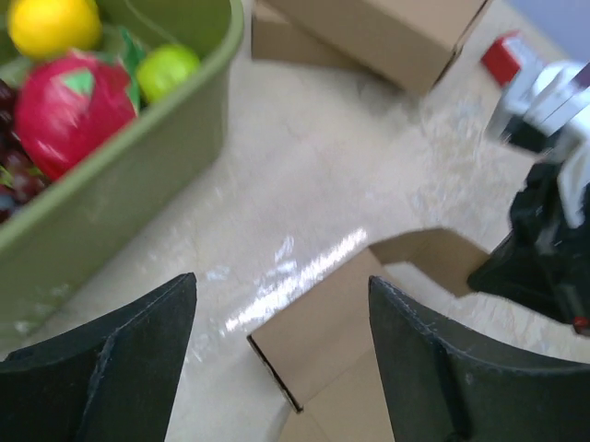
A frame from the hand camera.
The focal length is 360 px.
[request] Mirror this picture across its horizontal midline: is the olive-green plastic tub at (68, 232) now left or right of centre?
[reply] left
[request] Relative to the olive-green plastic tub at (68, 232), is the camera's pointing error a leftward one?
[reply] no
